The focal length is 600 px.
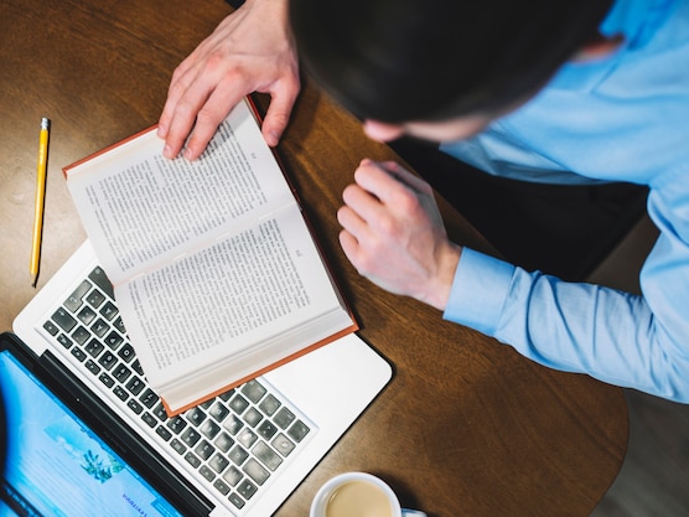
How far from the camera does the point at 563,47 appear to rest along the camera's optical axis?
40 cm

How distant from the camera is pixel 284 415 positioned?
750 millimetres

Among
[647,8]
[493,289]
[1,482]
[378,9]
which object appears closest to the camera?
[1,482]

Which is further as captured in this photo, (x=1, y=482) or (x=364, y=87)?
(x=364, y=87)

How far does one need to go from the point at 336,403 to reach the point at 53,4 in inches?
26.0

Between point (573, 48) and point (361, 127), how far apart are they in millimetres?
412

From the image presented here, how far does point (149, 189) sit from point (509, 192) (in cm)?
55

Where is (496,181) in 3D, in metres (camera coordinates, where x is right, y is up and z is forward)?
(0.24, 0.12, 0.95)

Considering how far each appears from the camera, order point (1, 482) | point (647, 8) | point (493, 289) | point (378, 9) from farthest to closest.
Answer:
point (493, 289)
point (647, 8)
point (378, 9)
point (1, 482)

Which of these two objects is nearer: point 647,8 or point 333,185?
point 647,8

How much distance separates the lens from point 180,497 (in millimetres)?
719

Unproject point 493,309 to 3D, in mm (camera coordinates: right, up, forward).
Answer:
(182, -62, 736)

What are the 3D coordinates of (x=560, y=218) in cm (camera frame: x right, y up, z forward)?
(34, 6, 96)

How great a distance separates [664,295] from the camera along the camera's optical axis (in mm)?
696

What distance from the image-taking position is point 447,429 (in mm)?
757

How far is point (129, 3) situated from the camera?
2.70 feet

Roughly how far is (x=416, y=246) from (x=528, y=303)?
155 millimetres

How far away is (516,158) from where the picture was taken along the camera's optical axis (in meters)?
0.89

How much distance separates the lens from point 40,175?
0.79m

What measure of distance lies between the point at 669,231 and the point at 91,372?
722mm

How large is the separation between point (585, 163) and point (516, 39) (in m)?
0.41

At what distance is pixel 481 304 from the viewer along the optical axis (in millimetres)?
733

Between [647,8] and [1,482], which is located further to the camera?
[647,8]
